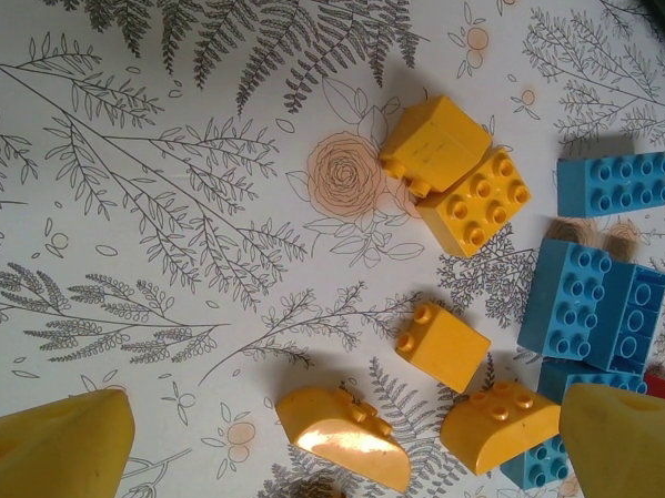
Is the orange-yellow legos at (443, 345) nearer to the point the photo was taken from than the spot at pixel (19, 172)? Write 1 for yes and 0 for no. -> 0
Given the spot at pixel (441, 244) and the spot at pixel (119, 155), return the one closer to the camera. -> the spot at pixel (119, 155)
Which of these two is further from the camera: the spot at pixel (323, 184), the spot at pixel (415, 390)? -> the spot at pixel (415, 390)
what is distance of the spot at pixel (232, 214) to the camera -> roughly 18.8 cm
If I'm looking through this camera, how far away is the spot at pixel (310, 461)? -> roughly 21.4 cm
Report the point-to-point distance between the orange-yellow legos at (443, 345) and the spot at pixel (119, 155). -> roughly 16.8 cm
